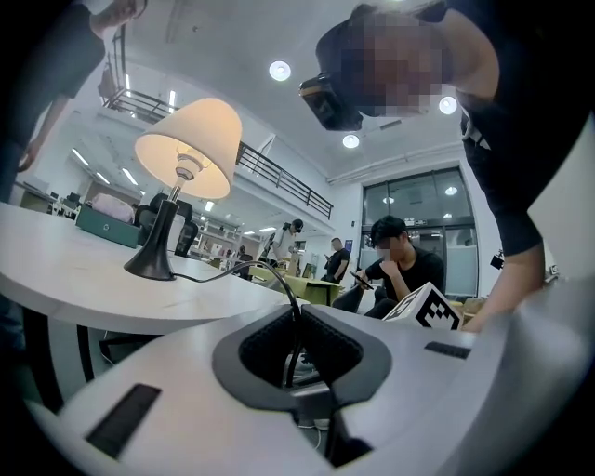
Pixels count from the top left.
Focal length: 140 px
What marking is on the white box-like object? Black-and-white square marker pattern
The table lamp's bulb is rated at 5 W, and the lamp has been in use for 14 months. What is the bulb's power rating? The table lamp's bulb is rated at 5 W.
Can you estimate how far the surface at <312, 132> is from the lit lamp at <183, 152>? [metres] Format: JSON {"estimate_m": 5.01}
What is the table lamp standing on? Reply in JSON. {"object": "table lamp", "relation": "on", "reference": "white table"}
What's the camera's distance to the lit lamp at <183, 152>? [metres] Format: JSON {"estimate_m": 0.20}
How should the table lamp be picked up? Grip it by its dark stem or base rather than the shade, and keep the cord from snagging.
